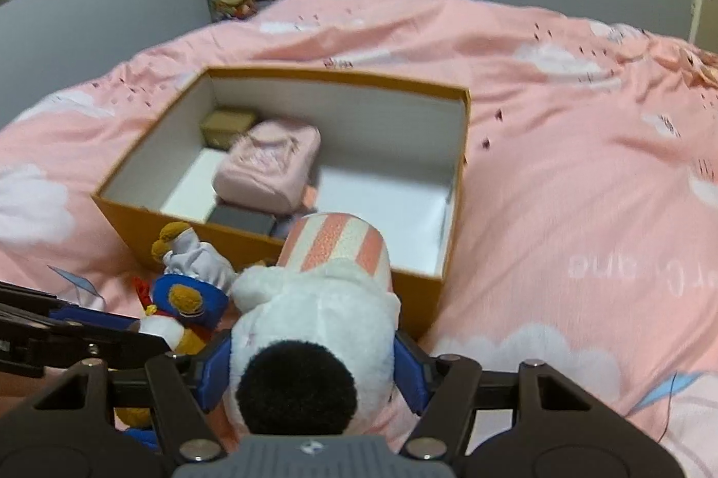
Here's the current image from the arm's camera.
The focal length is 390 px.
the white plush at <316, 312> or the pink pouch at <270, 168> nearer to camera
The white plush.
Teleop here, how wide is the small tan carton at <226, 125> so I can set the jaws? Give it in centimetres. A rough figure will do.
6 cm.
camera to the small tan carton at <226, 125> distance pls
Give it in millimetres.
426 mm.
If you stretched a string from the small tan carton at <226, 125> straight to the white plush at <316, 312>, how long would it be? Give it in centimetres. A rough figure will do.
36 cm.
